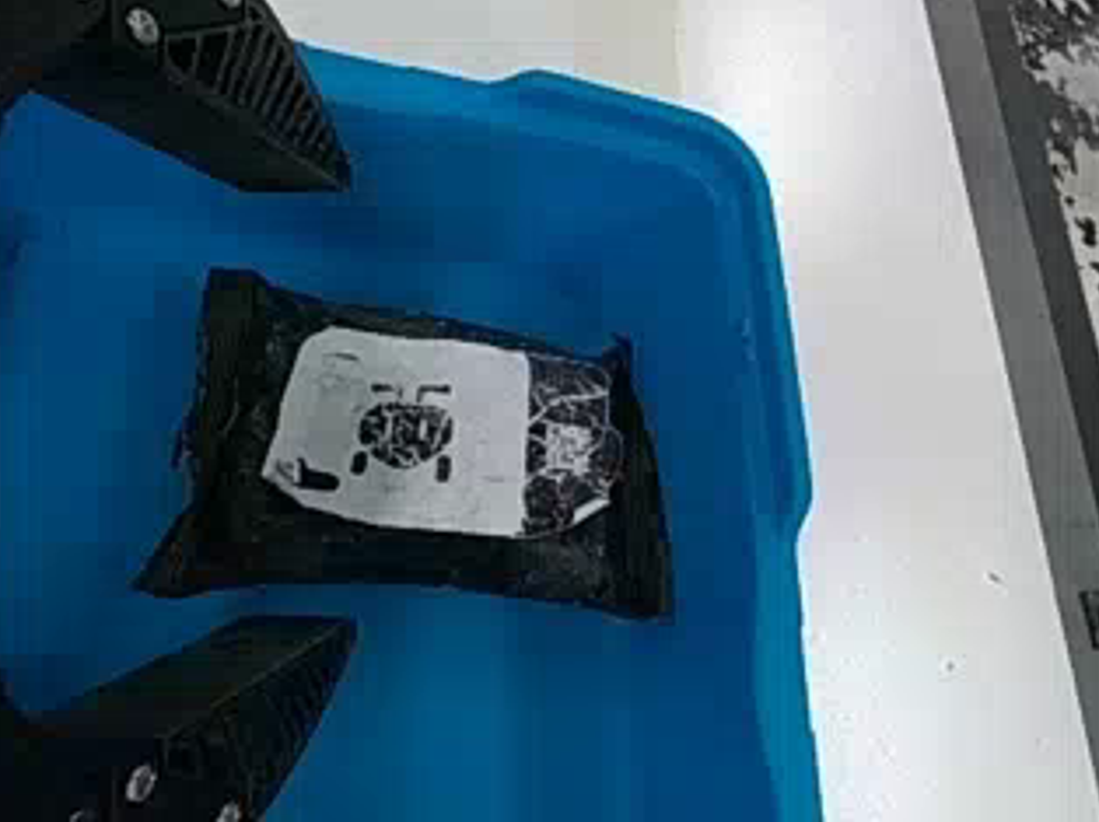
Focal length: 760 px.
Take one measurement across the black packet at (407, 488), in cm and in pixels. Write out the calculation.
Actual size: about 7.4 cm
Edges: (403, 582), (415, 317)
Apparent size = sqrt((415 - 403)^2 + (582 - 317)^2) = 265 px
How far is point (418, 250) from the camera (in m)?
0.257
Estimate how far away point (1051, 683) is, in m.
0.311
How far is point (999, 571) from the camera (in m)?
0.318
